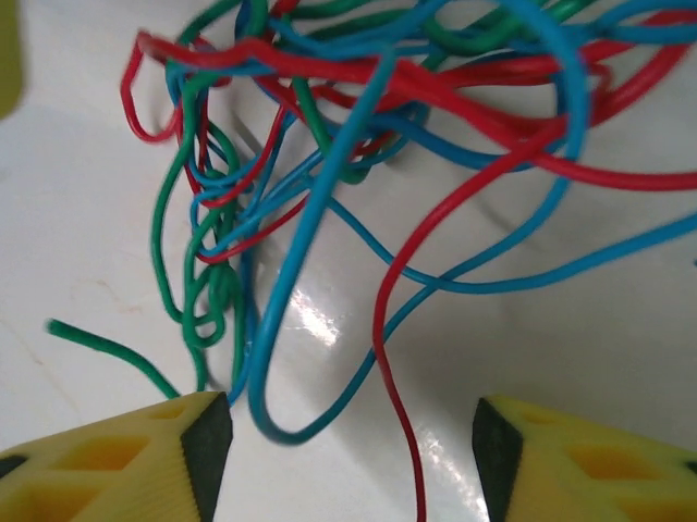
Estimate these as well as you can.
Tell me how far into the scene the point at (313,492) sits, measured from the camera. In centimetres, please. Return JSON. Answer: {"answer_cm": 12.0}
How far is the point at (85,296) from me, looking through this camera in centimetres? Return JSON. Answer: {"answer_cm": 15.3}
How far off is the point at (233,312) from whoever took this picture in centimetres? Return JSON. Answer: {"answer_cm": 12.6}
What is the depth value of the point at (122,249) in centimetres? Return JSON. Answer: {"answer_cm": 14.4}
